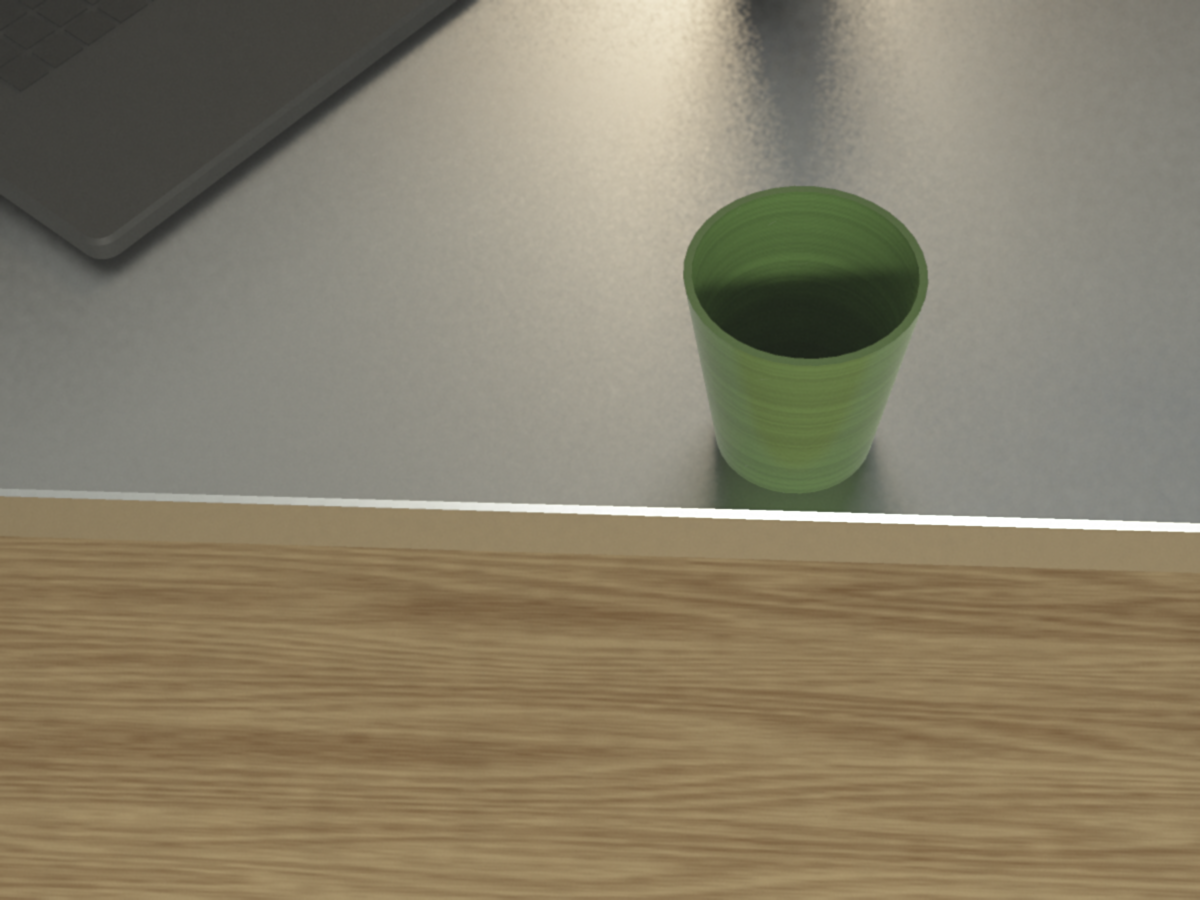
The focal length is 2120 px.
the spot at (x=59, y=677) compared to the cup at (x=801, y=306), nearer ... the cup at (x=801, y=306)
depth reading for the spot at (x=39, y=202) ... 0.87 metres
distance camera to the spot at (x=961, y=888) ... 1.63 metres
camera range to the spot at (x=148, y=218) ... 0.87 metres
